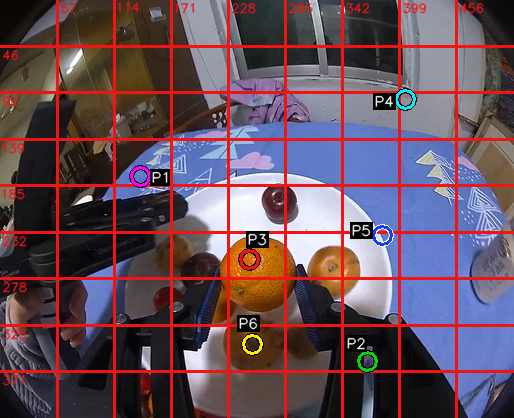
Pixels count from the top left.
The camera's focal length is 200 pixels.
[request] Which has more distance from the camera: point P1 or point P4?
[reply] point P4
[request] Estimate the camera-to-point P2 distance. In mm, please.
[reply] ~98 millimetres
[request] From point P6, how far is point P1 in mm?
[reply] ~435 millimetres
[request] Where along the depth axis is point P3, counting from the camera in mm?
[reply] ~106 millimetres
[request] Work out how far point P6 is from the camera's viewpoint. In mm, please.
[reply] ~116 millimetres
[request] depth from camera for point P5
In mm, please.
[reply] ~195 millimetres
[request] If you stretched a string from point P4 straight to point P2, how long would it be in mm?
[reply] ~1288 millimetres
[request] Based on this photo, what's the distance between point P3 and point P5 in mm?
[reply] ~171 millimetres
